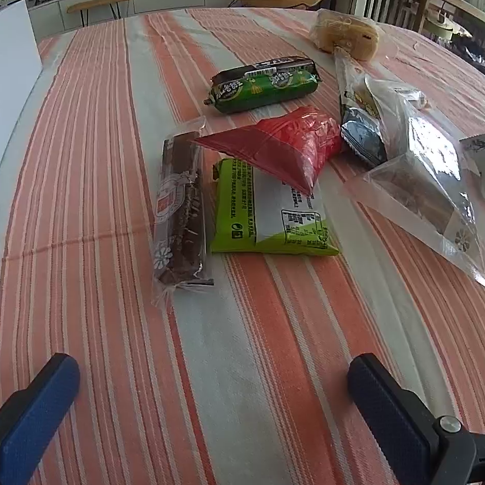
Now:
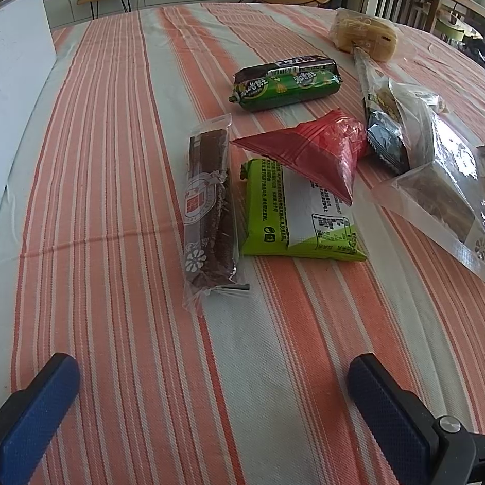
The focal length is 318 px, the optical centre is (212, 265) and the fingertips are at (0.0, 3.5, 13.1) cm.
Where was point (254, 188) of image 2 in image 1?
[224, 187]
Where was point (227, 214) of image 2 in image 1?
[196, 213]
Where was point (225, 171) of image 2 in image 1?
[196, 171]
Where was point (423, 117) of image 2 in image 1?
[400, 111]
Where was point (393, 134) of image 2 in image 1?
[370, 130]
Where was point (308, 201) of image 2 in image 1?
[279, 198]
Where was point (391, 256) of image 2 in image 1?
[366, 249]
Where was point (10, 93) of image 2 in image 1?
out of view
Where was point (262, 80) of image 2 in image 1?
[237, 82]
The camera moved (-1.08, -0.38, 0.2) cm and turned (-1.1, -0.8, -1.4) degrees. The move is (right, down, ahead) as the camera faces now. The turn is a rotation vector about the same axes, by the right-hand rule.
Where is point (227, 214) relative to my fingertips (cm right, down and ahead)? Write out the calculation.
Same point in image 1: (196, 213)
Lens distortion: small
Corrected for the turn = (196, 213) rotated by (1.1, 0.8, 1.4) degrees = (202, 206)
Parallax in x = 202 - 227 = -25 px
Pixels from centre = 202 - 212 = -10 px
Depth = (focal length · move right - pixels from centre · move ahead) / parallax = (318 · (-1.08) - (-10) · 0.2) / (-25) = (-343.44 - (-2)) / (-25) = -341.44 / (-25) = 13.7 cm
Right of the camera = (x - centre x) · depth / focal length = (227 - 212) · 13.7 / 318 = 0.6 cm
Down from the camera = (y - centre y) · depth / focal length = (214 - 265) · 13.7 / 318 = -2.2 cm
From the fingertips = (right, down, depth) - fingertips = (0.6, -2.2, 13.7) - (0.0, 3.5, 13.1) = (0.6, -5.7, 0.6) cm
Would closing now pinch that exact spot? no
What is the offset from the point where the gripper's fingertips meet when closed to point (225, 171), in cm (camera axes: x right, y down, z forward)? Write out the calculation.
Same point in image 1: (196, 171)
Lens distortion: small
Corrected for the turn = (196, 171) rotated by (1.1, 0.8, 1.4) degrees = (203, 164)
Parallax in x = 203 - 225 = -22 px
Pixels from centre = 203 - 212 = -9 px
Depth = (focal length · move right - pixels from centre · move ahead) / parallax = (318 · (-1.08) - (-9) · 0.2) / (-22) = (-343.44 - (-1.8)) / (-22) = -341.64 / (-22) = 15.5 cm
Right of the camera ≈ 0.7 cm
Down from the camera ≈ -4.8 cm
From the fingertips = (right, down, depth) - fingertips = (0.7, -4.8, 15.5) - (0.0, 3.5, 13.1) = (0.7, -8.3, 2.4) cm
Would closing now pinch that exact spot? no
